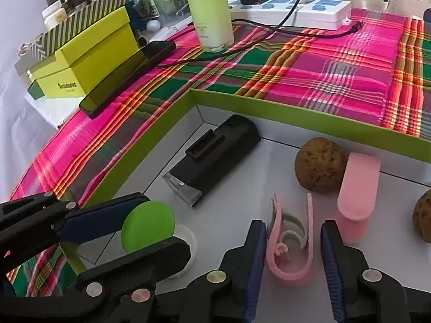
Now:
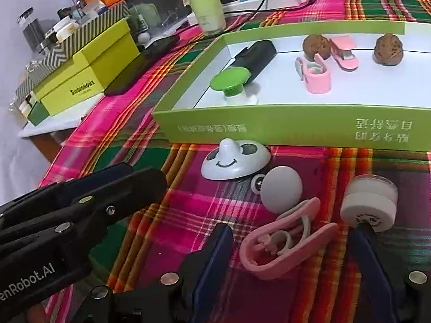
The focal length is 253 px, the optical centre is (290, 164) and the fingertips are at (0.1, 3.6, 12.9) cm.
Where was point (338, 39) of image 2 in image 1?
[358, 157]
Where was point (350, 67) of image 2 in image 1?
[359, 216]
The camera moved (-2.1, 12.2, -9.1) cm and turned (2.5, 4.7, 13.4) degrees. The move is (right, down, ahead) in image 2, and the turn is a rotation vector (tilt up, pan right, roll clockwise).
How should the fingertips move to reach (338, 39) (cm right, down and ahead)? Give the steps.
Same point in image 1: (358, 157)
Lens distortion: too large to triangulate
Depth ≈ 21.7 cm
Right of the camera ≈ 4.6 cm
Down from the camera ≈ -12.0 cm
From the fingertips = (right, down, depth) - fingertips = (4.6, -12.0, 21.7) - (0.1, 3.6, 12.9) = (4.5, -15.6, 8.8) cm
Would closing now pinch that exact spot? no
